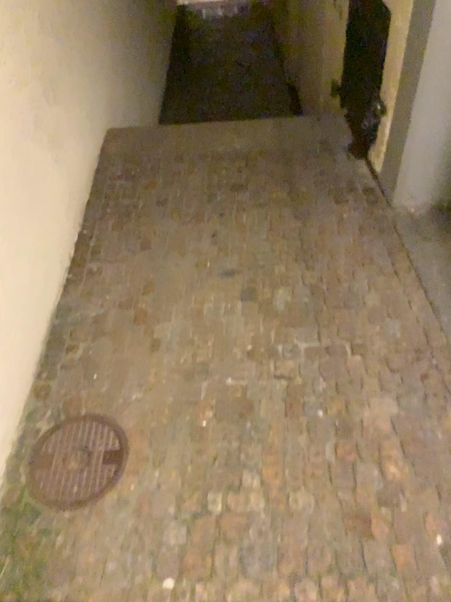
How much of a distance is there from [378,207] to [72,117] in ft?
4.56

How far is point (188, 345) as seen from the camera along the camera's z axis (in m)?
1.69

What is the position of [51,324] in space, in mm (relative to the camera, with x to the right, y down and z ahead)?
(-621, 107, 1777)

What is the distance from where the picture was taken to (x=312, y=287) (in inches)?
71.7

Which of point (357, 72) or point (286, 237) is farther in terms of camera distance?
point (357, 72)

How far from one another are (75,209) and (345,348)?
4.20ft

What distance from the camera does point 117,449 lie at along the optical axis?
1.45 meters

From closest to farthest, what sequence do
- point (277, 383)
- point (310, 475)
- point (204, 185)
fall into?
point (310, 475)
point (277, 383)
point (204, 185)

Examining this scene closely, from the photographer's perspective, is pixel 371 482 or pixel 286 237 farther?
pixel 286 237

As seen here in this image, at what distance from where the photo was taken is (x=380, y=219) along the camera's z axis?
206 centimetres

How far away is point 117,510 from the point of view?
1.32 meters

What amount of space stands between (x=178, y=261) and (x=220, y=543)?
1072mm

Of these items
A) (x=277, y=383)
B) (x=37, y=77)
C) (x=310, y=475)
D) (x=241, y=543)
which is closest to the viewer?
(x=241, y=543)

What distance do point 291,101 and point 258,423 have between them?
13.2 ft

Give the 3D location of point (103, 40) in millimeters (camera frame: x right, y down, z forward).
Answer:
(-709, -1488, 2893)

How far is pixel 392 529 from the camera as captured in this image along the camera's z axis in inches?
48.5

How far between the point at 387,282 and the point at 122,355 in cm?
98

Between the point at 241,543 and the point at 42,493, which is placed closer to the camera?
the point at 241,543

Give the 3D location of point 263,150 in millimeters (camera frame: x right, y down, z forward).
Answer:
(197, -734, 2521)

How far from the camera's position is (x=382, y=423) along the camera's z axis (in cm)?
143

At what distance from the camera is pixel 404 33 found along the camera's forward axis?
180cm

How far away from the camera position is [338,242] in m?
1.98

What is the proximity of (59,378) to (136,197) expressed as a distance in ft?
3.27
